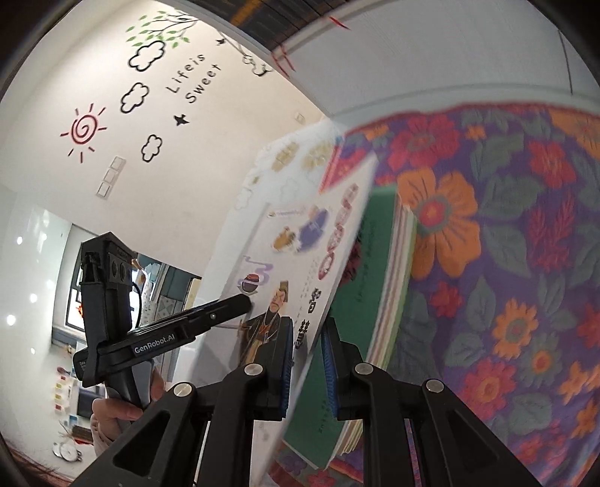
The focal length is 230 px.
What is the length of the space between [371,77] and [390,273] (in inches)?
13.56

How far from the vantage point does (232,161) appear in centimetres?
136.0

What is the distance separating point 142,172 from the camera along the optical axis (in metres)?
1.031

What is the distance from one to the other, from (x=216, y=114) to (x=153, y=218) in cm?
79.6

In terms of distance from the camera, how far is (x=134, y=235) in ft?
3.516

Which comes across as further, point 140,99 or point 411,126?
point 140,99

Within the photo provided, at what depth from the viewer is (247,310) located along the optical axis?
19.7cm

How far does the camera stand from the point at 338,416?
0.216ft

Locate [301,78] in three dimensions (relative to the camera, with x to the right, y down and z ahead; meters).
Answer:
(-0.002, -0.348, 0.326)

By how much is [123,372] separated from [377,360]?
196 millimetres

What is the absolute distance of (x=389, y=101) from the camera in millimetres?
308

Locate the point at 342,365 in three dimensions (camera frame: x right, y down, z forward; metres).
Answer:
(0.015, 0.037, 0.081)

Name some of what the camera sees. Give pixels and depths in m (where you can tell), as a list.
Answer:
- decorated wall [149,93]
- white book [284,262]
- green book [375,262]: 0.158 m

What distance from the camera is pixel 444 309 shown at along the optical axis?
0.160 m

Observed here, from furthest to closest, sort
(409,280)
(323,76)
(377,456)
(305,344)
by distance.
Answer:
1. (323,76)
2. (409,280)
3. (305,344)
4. (377,456)

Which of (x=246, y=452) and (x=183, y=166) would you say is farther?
(x=183, y=166)

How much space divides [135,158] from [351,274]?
1.447 metres

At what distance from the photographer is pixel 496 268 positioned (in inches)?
5.41
